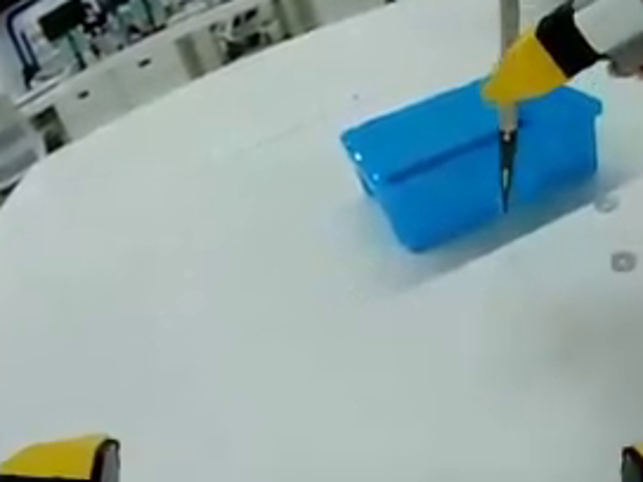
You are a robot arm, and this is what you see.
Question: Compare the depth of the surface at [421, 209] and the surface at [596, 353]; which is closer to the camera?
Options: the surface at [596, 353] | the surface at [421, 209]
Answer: the surface at [596, 353]

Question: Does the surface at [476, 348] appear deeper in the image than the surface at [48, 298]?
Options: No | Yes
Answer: No

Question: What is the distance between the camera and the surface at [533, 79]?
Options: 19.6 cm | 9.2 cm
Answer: 19.6 cm

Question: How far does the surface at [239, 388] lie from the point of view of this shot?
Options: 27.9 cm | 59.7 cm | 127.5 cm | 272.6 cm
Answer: 27.9 cm

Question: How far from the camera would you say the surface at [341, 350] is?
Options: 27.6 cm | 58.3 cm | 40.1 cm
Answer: 27.6 cm

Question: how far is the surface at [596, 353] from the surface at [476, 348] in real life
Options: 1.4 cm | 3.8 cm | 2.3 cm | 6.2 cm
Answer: 6.2 cm

